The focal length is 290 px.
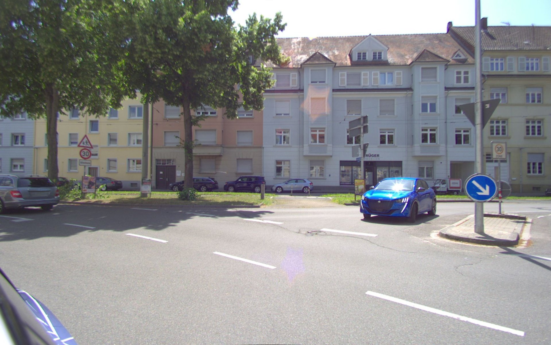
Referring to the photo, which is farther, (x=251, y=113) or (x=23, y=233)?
(x=251, y=113)

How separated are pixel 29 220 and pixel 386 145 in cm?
3013

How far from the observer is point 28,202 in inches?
388

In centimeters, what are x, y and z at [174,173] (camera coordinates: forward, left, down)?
(3301, 1113, 20)

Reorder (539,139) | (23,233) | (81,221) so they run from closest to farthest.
(23,233)
(81,221)
(539,139)

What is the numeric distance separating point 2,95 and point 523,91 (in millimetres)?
45336

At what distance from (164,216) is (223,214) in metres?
1.98

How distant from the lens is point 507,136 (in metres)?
30.1

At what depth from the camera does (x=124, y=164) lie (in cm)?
3321

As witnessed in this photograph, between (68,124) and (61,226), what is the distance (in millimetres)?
32298

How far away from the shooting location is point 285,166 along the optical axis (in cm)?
3839

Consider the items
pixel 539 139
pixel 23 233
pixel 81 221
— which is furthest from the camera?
pixel 539 139

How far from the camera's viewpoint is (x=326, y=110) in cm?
3080

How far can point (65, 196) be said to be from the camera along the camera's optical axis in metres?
10.9

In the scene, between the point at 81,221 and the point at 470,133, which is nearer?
the point at 81,221

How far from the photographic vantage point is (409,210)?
886 cm

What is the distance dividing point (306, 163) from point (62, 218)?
24.8 meters

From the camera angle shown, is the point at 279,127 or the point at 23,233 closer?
the point at 23,233

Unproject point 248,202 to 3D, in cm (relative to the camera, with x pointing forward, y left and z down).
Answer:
(1349, 107, 141)

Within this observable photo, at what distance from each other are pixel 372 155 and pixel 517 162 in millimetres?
14890

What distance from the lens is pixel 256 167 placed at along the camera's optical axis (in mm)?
32031

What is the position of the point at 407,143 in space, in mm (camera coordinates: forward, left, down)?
(30835, -14721, -2921)

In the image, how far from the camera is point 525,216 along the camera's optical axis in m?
9.84
